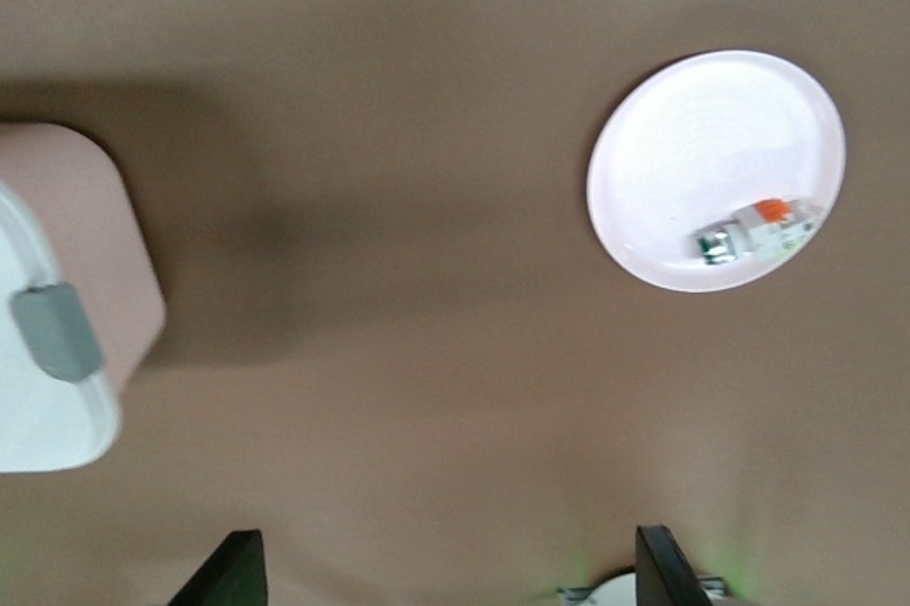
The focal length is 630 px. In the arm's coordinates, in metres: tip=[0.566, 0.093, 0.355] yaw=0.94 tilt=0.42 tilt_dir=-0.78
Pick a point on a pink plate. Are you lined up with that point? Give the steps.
Pink plate: pixel (684, 129)
Spot straight below the gripper: (503, 148)
Offset right in the picture ≈ 0.134 m
Offset up in the picture ≈ 0.015 m
Picture right, in the arm's axes = (cos(yaw), sin(yaw)) = (cos(0.94), sin(0.94)) = (0.590, 0.808)
Picture up, in the arm's axes = (-sin(yaw), cos(yaw)) = (-0.808, 0.590)
Move = offset right * picture right + offset up * picture up = 0.134 * (0.590, 0.808) + 0.015 * (-0.808, 0.590) = (0.067, 0.117) m
New position = tip + move = (0.566, 0.093) + (0.067, 0.117) = (0.633, 0.210) m
Distance to move = sqrt(0.067^2 + 0.117^2) = 0.135 m
Lined up (within 0.02 m)? 0.135 >= 0.02, so no
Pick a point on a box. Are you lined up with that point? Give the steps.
Box: pixel (20, 389)
Spot straight below the gripper: (503, 148)
Offset right in the picture ≈ -0.307 m
Offset up in the picture ≈ -0.109 m
Picture right, in the arm's axes = (cos(yaw), sin(yaw)) = (cos(0.94), sin(0.94)) = (0.590, 0.808)
Picture up, in the arm's axes = (-sin(yaw), cos(yaw)) = (-0.808, 0.590)
Move = offset right * picture right + offset up * picture up = -0.307 * (0.590, 0.808) + (-0.109) * (-0.808, 0.590) = (-0.093, -0.312) m
New position = tip + move = (0.566, 0.093) + (-0.093, -0.312) = (0.473, -0.219) m
Distance to move = sqrt((-0.093)^2 + (-0.312)^2) = 0.326 m
Lined up (within 0.02 m)? 0.326 >= 0.02, so no
